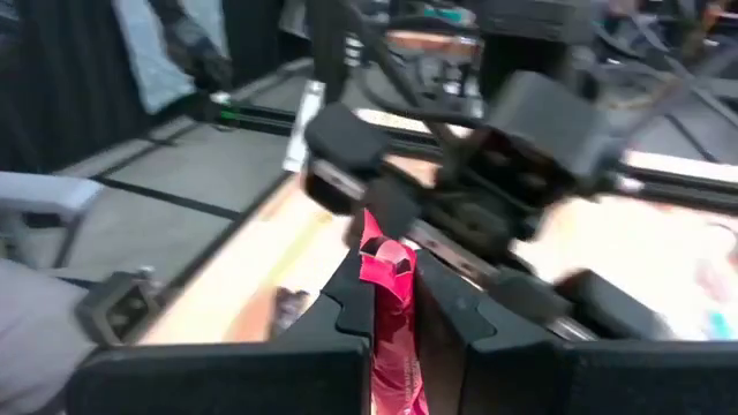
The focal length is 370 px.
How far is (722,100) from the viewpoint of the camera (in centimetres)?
315.7

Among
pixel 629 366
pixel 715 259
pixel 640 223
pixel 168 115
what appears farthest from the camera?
pixel 168 115

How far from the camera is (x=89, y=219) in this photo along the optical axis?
69.65 inches

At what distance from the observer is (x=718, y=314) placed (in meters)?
0.36

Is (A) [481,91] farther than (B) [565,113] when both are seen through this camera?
Yes

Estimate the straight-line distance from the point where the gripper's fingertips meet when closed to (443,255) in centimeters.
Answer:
7.8

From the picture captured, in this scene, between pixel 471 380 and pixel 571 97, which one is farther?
pixel 571 97

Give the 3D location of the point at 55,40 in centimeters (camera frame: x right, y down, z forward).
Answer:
(-151.8, -80.2, 180.7)

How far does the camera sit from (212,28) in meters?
2.75

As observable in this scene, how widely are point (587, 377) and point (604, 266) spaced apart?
0.46 m

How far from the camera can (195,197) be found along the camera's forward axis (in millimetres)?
1947

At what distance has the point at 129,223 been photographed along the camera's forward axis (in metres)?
1.76

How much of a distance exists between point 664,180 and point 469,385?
0.67 metres

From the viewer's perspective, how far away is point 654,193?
541 millimetres

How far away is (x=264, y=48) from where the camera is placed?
3.31 meters

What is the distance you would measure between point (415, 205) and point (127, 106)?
2.67 metres

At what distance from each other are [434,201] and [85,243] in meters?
1.93

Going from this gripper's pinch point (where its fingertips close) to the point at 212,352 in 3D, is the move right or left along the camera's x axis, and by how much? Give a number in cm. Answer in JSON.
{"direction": "left", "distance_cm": 2.5}

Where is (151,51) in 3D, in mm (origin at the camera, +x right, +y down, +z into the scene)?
(-1309, -936, 2250)

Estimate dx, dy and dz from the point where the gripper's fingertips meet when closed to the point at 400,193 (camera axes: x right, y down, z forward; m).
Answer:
(0.005, -0.024, 0.061)

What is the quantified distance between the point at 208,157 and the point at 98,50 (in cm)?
78.3

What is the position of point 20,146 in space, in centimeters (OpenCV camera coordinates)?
(-160.7, -27.1, 171.6)

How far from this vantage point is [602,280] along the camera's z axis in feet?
0.54

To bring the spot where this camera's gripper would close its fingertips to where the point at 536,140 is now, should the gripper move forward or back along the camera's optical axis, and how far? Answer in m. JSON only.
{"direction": "forward", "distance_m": 0.033}

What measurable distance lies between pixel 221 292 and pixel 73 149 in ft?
7.46

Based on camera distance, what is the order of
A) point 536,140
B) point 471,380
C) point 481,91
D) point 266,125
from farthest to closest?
point 266,125
point 481,91
point 536,140
point 471,380
